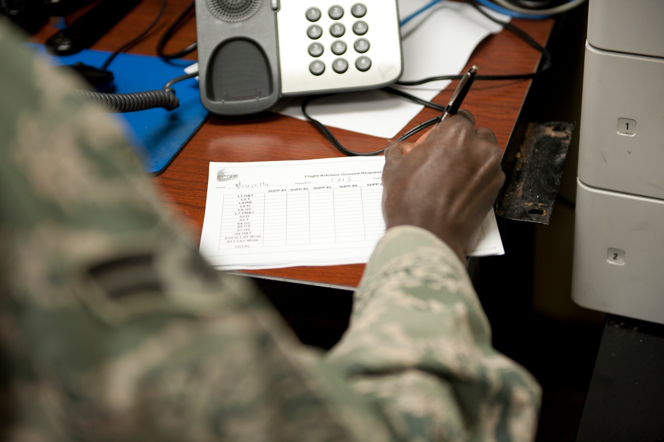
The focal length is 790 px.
What distance is there between the paper order form seen at (301, 214) and the blue mouse pad seen at (149, 123)? (Unit: cm) Tell me briefly. Somewhere around 20.0 cm.
Hey, how wide's the pen seen at (458, 93)? (Unit: cm) Tell me briefly. Around 1.0 cm, I'd say.
Between the paper order form seen at (301, 214) and the blue mouse pad seen at (149, 123), what's closest to the camera? Tell me briefly. The paper order form, it seems.
